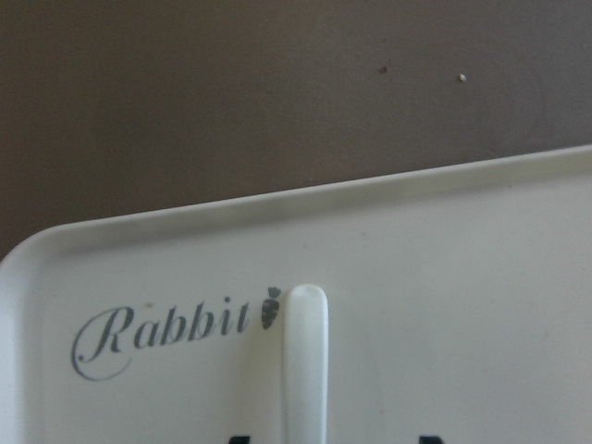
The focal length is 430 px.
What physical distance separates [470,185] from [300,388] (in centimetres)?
11.2

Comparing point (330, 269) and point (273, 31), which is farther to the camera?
point (273, 31)

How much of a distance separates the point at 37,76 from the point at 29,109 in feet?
0.057

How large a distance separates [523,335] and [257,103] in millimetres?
152

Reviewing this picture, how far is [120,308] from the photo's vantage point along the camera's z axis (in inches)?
6.99

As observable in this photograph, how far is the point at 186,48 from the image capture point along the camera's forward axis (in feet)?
0.674

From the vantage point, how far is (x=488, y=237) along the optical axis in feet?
0.601

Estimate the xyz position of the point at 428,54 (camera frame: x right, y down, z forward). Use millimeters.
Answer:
(63, -80, 204)

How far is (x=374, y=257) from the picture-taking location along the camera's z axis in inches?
7.16

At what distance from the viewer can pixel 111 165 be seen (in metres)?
0.193

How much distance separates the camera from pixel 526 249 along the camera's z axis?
18.2 cm

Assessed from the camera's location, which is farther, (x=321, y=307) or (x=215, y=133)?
(x=215, y=133)

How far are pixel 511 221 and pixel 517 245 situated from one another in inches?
0.42

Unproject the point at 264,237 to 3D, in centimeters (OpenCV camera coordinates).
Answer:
(-1.4, 0.7, 18.4)

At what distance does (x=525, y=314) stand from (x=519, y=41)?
0.129m

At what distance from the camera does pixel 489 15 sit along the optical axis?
0.209m

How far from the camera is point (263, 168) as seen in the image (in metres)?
0.192

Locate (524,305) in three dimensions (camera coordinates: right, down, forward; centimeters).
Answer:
(9.4, 3.5, 17.7)

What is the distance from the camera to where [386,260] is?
181 millimetres

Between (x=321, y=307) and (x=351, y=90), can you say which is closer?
(x=321, y=307)

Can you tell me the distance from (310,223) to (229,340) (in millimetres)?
59
